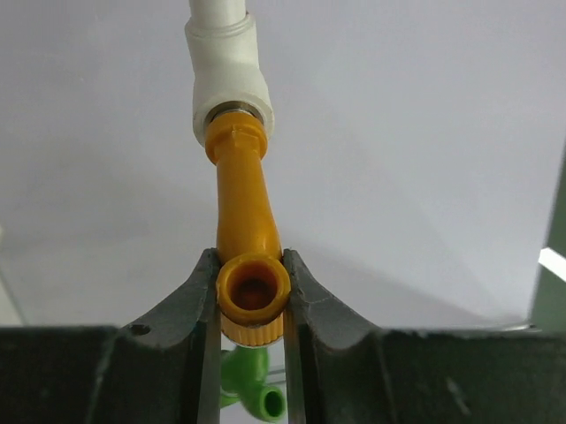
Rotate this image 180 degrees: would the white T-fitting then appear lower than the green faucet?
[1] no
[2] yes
[2]
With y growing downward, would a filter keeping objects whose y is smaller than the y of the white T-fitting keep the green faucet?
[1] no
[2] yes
[1]
